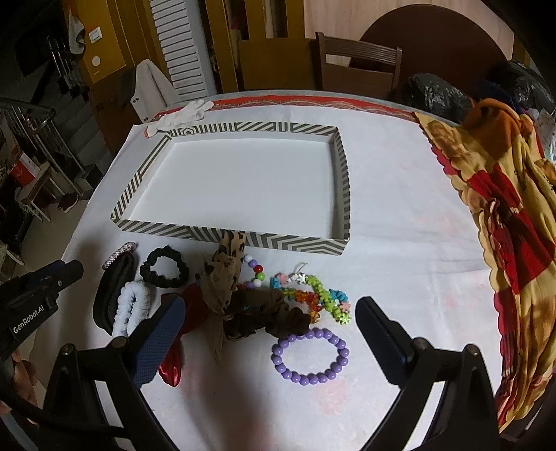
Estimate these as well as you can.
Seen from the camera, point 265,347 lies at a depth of 0.19 metres.
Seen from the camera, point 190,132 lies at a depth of 0.37 metres.
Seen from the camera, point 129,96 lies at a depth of 0.70 metres.
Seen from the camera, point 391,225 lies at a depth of 0.25 metres.
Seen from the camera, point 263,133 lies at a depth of 0.35 metres.
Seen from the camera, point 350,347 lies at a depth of 0.19 metres.
